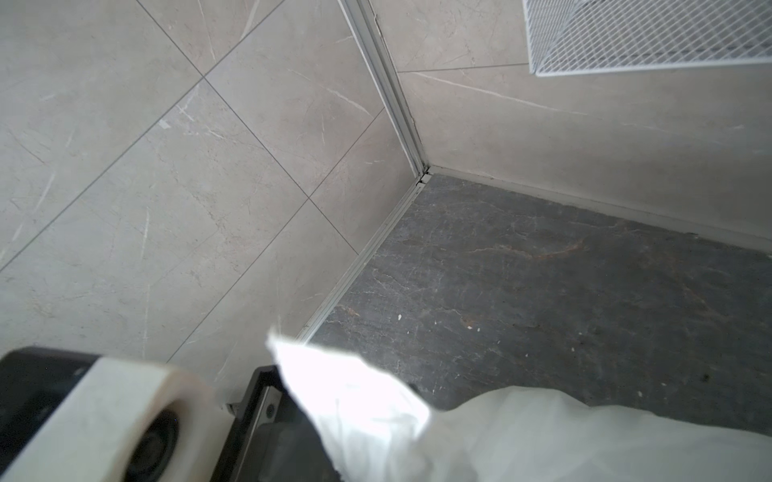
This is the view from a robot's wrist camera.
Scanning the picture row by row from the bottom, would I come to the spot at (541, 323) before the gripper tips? No
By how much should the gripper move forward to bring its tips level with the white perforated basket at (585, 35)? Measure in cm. 25.2
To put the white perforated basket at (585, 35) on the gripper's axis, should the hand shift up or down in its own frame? up
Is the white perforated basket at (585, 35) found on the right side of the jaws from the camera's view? Yes
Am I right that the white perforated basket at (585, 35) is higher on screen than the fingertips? Yes
